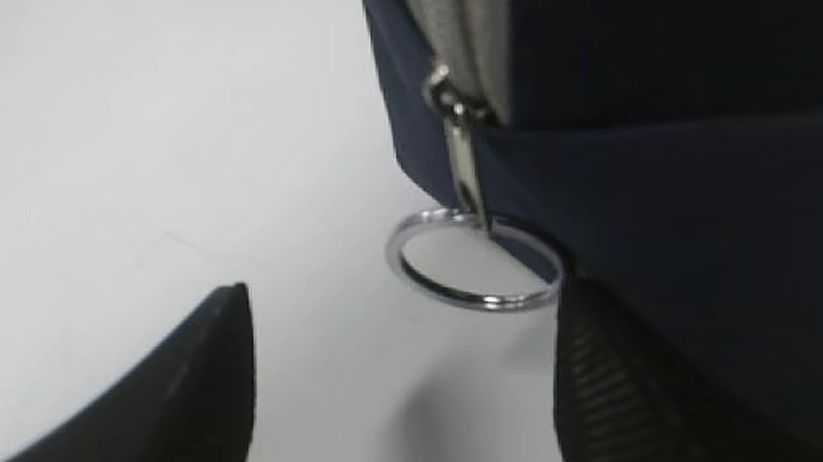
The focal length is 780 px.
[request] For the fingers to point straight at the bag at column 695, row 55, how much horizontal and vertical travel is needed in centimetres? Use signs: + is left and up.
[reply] [-2.9, +5.1]
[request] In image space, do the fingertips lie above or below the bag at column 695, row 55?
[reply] below
